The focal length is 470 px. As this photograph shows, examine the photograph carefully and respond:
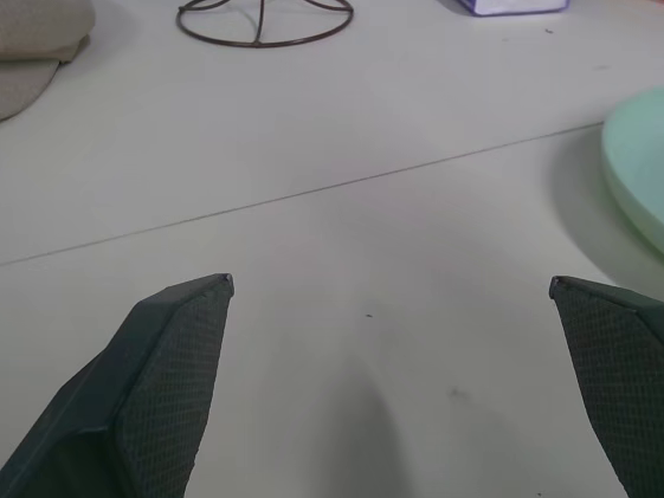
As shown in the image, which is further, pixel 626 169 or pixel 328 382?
pixel 626 169

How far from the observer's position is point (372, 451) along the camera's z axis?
13.9 cm

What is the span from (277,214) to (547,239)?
0.124 m

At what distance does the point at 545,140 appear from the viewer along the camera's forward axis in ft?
0.870

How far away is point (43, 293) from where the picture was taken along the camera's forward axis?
0.192m

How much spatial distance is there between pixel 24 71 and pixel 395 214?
28.2 centimetres

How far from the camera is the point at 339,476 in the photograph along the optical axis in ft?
0.439

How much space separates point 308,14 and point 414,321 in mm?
351

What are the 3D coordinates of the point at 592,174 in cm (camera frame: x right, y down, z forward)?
(13.7, -3.9, 24.0)

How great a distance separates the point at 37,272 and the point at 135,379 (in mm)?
170

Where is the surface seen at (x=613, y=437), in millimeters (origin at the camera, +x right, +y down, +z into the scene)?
(48, 32, 76)

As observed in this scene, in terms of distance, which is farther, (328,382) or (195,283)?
(328,382)

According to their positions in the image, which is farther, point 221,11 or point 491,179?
point 221,11

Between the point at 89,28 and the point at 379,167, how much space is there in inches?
10.73

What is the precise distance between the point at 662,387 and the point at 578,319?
0.026 meters

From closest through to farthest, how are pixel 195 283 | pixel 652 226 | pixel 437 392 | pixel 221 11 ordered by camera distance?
pixel 195 283, pixel 437 392, pixel 652 226, pixel 221 11

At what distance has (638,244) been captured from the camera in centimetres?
20.1

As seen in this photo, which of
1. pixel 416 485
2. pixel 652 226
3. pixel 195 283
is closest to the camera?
pixel 195 283

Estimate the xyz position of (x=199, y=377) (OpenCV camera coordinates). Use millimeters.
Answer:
(-23, 23, 82)

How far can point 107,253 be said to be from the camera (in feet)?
0.682

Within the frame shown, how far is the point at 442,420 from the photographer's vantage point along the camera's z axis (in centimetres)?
14.4

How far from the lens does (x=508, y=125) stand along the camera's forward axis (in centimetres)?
27.9

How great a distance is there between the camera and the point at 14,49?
310 mm
